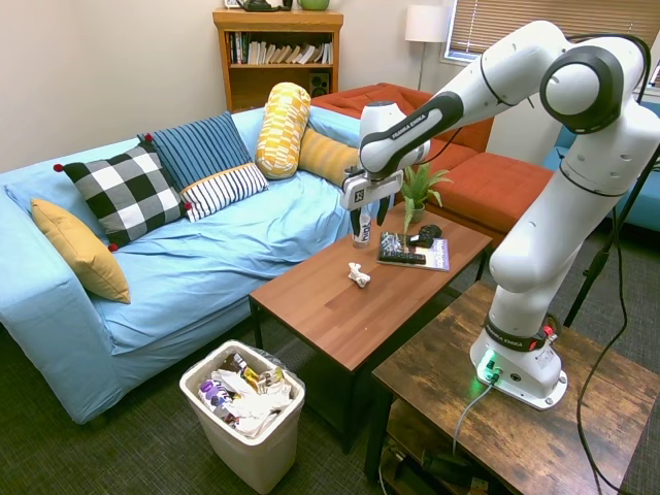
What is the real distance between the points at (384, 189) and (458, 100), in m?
0.378
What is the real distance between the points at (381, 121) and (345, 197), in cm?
20.0
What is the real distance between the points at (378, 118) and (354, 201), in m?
0.211
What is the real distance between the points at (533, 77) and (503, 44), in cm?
7.4
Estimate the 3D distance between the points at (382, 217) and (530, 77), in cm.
54.9
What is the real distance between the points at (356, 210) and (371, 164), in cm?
21.1
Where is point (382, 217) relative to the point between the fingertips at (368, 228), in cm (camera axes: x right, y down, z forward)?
3.8, -3.2, -0.2
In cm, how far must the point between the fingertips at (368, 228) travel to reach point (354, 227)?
5.5
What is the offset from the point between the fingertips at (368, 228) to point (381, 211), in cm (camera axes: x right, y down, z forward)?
3.4, -4.6, -0.6
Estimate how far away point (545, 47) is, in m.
0.643
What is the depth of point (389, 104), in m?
0.938
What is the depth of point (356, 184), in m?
1.013
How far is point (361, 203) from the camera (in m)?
1.059
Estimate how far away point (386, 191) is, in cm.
110.0
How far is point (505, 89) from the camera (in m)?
0.702
